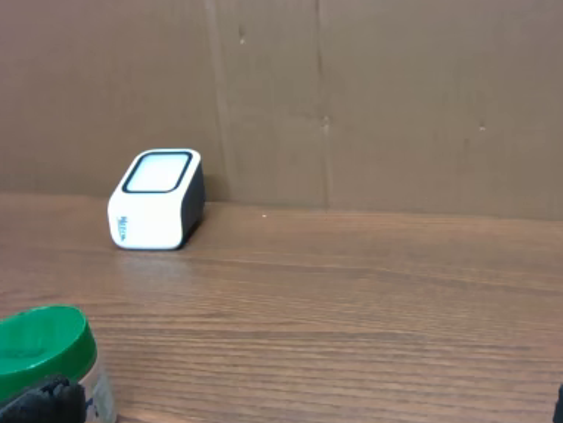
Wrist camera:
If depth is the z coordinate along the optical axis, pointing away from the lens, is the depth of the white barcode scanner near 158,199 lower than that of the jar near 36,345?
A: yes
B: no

B

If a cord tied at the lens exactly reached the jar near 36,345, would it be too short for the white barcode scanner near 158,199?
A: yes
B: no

A

